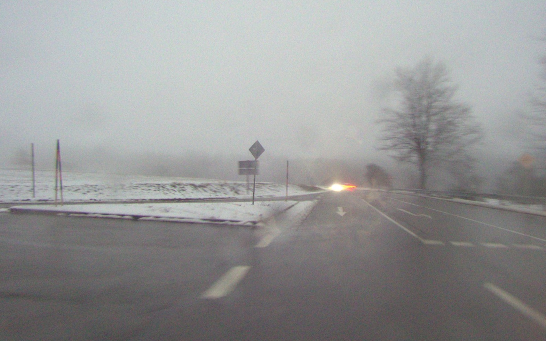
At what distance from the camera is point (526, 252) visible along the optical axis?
58.0ft

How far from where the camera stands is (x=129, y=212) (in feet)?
36.2

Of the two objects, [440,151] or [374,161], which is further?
[374,161]

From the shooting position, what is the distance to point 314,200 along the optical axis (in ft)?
69.8

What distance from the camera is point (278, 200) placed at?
17369 mm

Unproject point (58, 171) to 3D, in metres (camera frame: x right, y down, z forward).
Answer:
(-7.71, 0.03, 12.30)

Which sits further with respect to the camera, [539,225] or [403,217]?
[403,217]

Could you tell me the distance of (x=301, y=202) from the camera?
18.2 m

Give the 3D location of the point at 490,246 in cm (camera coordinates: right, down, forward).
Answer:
(492, 166, 776)

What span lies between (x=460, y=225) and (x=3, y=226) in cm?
1283

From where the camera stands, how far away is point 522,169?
58.4 ft

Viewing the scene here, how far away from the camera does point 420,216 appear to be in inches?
516

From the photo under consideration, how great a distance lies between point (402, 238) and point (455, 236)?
1448mm

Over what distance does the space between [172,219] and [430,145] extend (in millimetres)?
36428

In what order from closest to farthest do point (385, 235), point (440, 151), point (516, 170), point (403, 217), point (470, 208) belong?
point (385, 235) → point (403, 217) → point (516, 170) → point (470, 208) → point (440, 151)

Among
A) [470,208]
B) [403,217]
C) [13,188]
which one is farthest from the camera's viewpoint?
[470,208]

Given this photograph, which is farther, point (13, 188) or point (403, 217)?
point (13, 188)

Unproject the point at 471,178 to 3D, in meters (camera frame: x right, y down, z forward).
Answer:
(13.75, 0.50, 23.84)

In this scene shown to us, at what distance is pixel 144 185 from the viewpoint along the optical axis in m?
24.5

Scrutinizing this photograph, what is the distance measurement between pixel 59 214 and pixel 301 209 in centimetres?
902

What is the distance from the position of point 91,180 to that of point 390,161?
155 ft

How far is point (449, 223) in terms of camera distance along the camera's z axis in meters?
11.0

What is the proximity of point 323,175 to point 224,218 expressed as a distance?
168 feet
